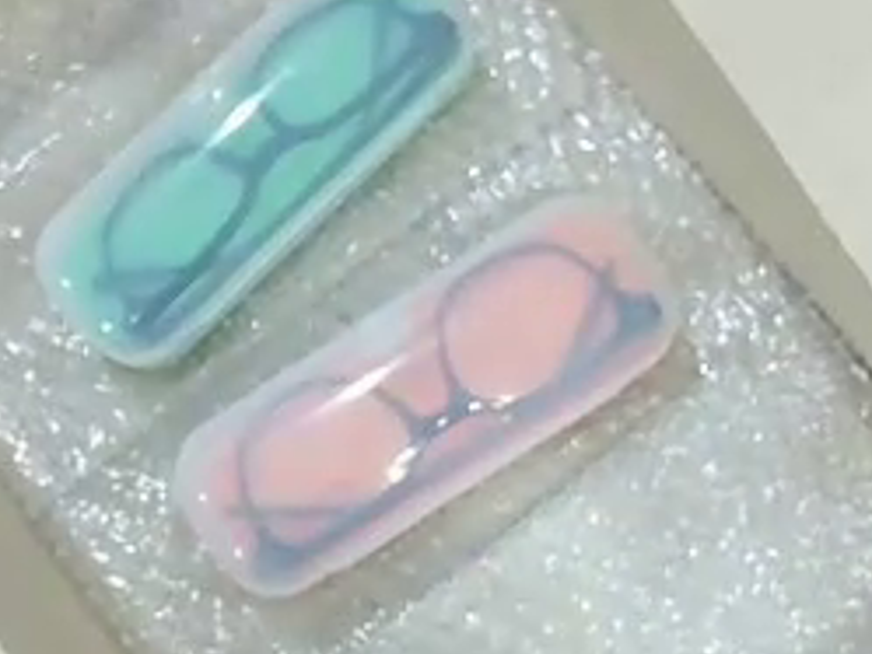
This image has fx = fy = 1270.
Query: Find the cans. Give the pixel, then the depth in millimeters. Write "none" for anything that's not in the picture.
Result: none
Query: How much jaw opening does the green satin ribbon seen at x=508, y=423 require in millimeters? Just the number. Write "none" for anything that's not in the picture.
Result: none
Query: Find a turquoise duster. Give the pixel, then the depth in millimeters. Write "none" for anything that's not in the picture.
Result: none
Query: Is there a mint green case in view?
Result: yes
